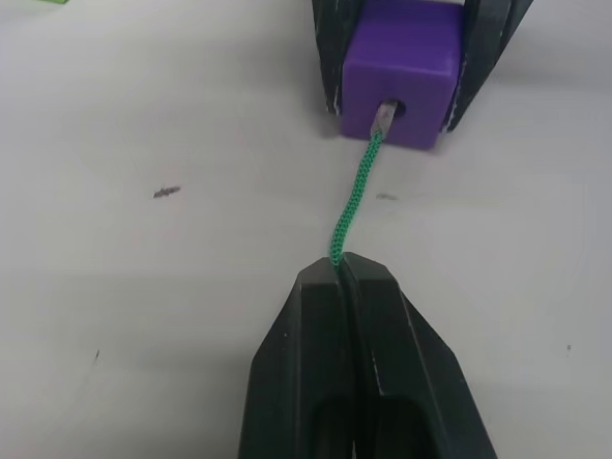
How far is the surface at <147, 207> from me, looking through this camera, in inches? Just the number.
4.6
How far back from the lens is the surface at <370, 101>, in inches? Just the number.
4.3
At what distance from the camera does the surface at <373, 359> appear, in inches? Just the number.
2.4
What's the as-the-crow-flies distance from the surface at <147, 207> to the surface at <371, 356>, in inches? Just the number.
3.2
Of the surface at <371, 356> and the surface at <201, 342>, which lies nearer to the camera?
surface at <371, 356>
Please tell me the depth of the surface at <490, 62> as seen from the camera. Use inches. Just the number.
4.0
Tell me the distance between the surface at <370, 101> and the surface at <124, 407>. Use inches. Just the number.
3.8
